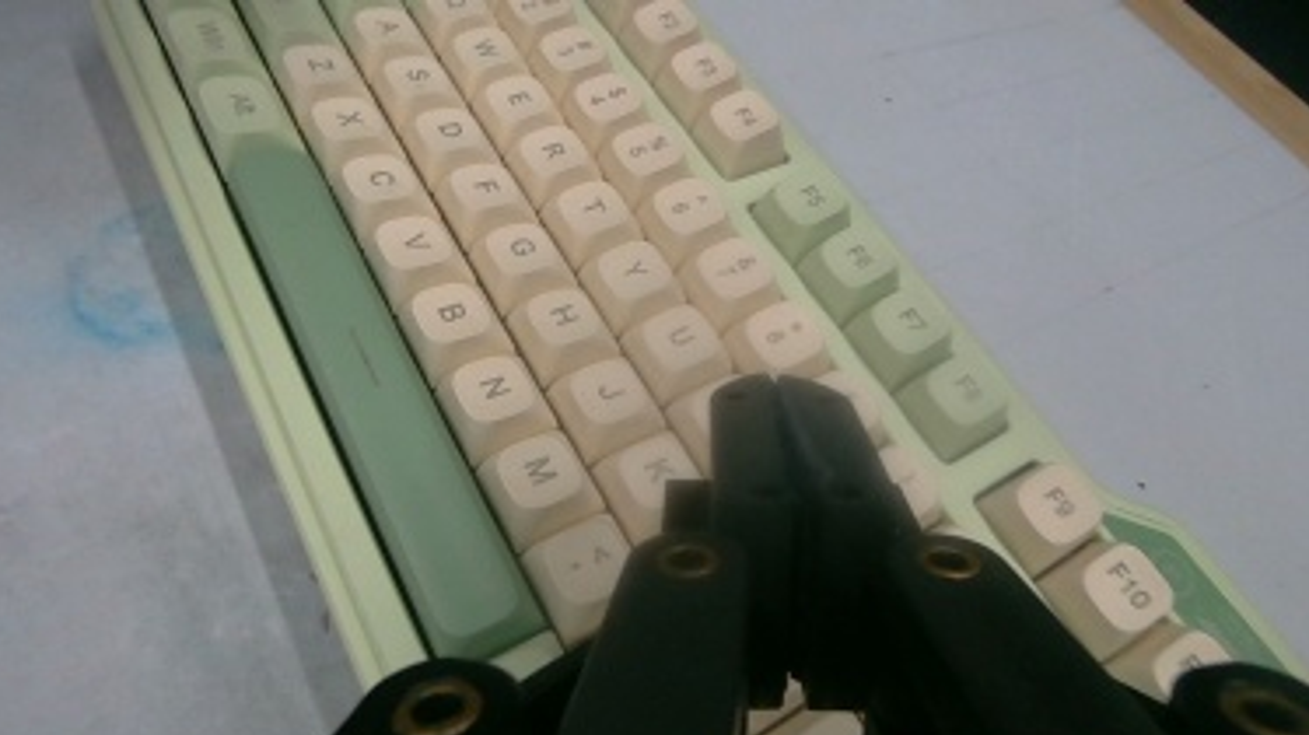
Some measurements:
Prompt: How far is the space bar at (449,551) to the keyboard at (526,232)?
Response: 2.8 inches

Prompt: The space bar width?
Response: 0.7 inches

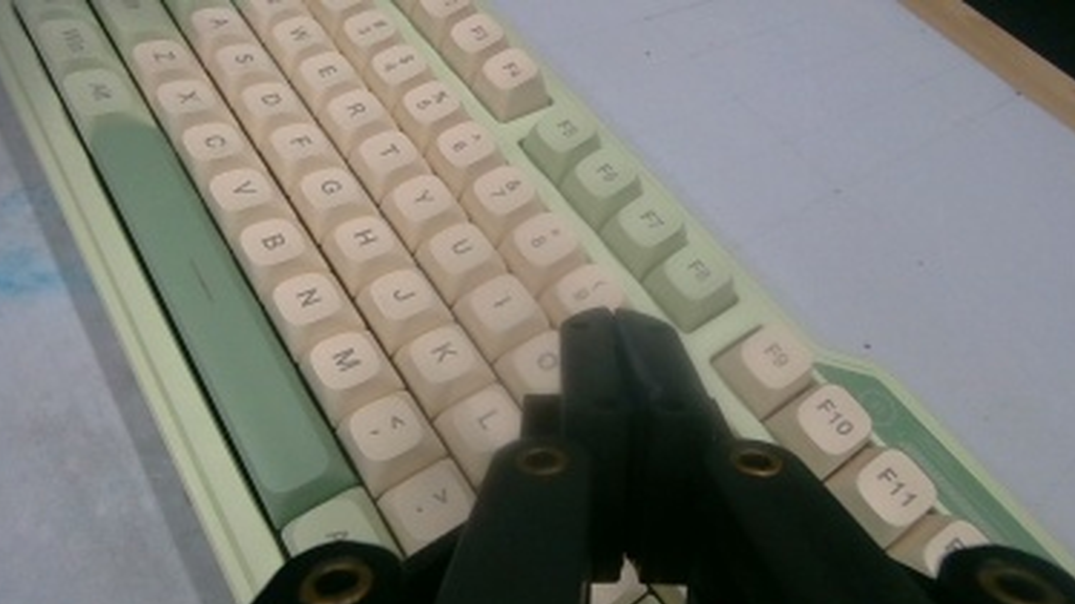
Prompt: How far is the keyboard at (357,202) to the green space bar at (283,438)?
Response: 2.5 inches

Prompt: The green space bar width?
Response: 0.7 inches

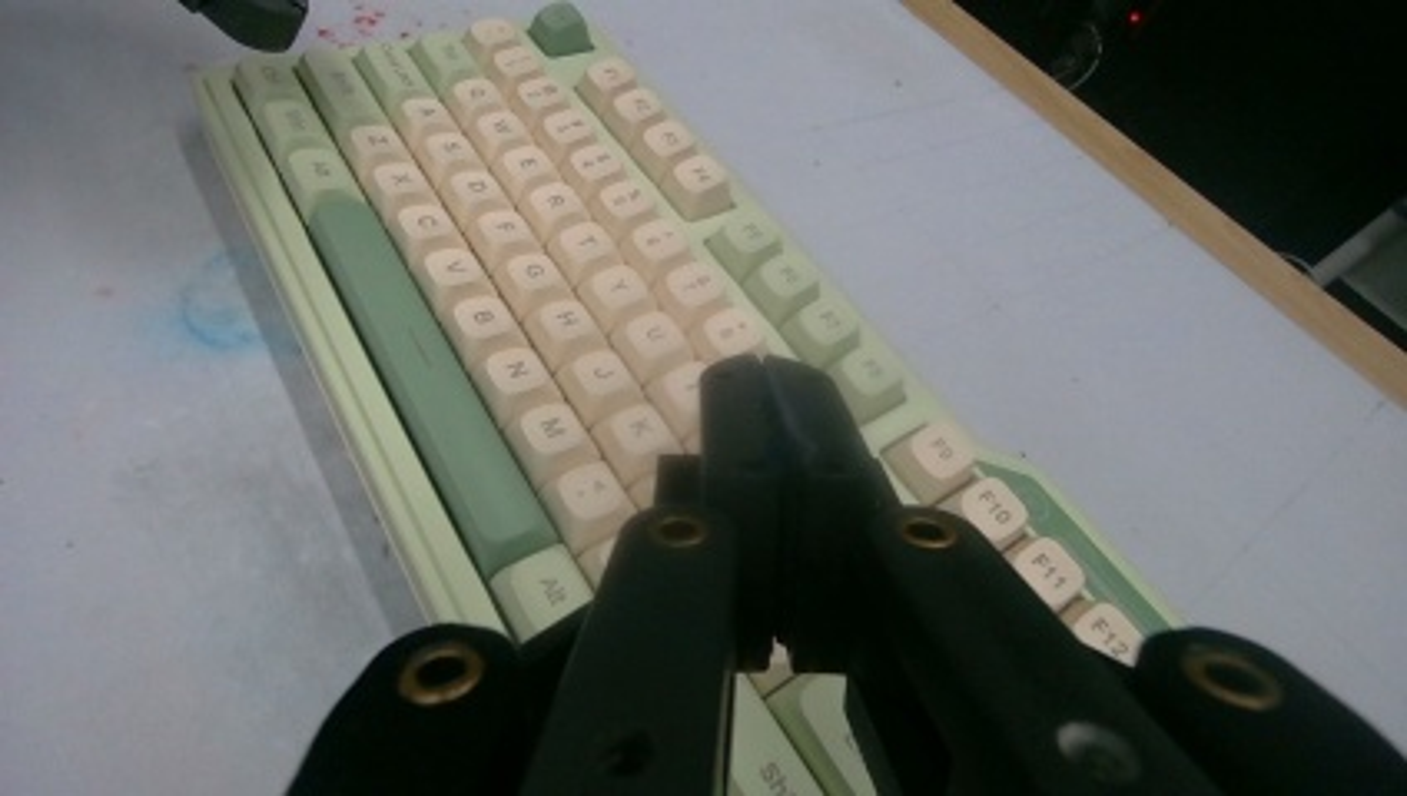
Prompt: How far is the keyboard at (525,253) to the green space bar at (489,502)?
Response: 3.0 inches

